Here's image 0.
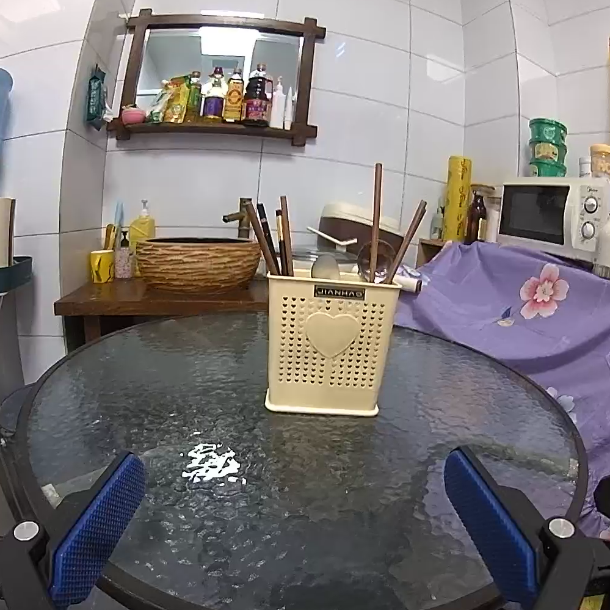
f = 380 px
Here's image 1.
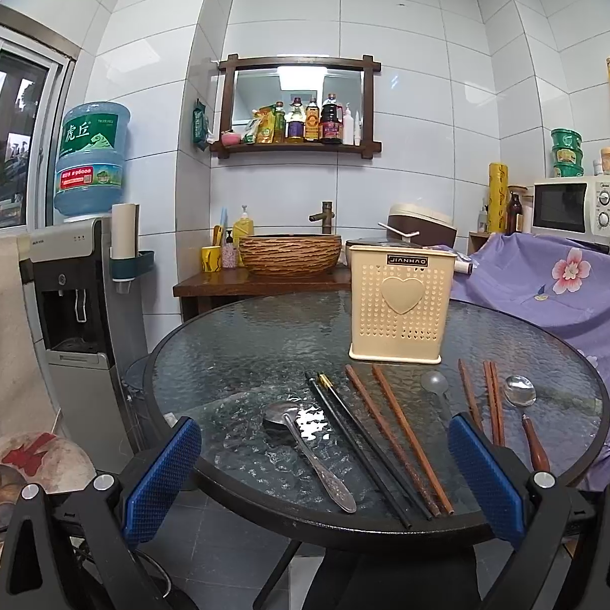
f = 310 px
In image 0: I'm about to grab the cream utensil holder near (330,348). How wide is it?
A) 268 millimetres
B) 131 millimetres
B) 131 millimetres
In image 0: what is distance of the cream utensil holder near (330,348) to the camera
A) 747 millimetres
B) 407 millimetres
B) 407 millimetres
